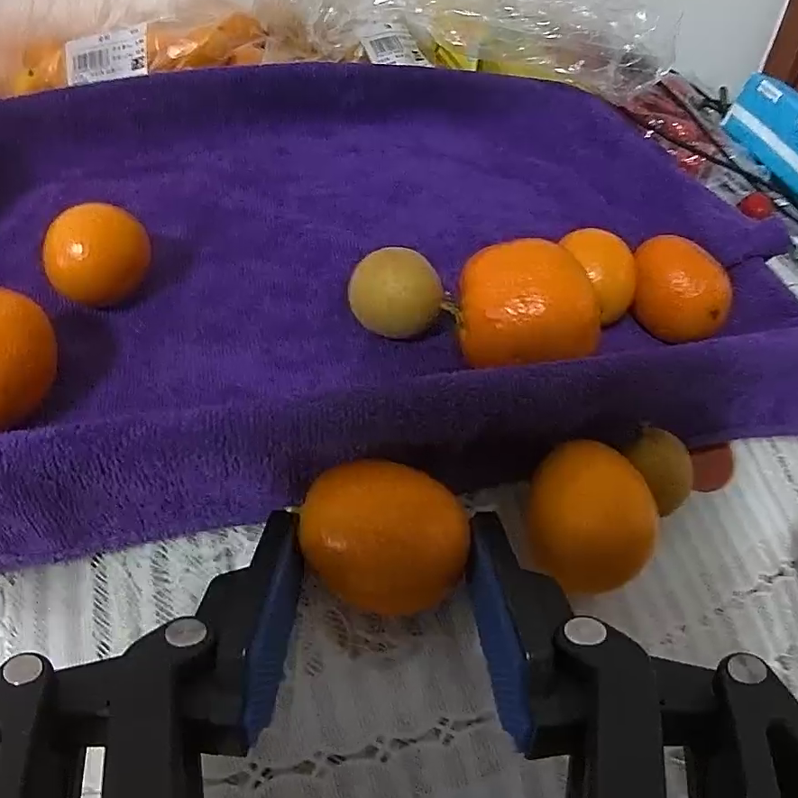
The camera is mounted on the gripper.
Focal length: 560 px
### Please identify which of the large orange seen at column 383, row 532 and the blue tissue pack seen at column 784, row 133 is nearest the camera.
Should be the large orange.

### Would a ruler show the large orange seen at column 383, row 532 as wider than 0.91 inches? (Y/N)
Y.

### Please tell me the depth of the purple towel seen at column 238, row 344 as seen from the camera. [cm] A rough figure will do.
It's 16 centimeters away.

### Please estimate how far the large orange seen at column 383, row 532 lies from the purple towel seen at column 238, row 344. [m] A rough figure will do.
That's roughly 0.08 meters.

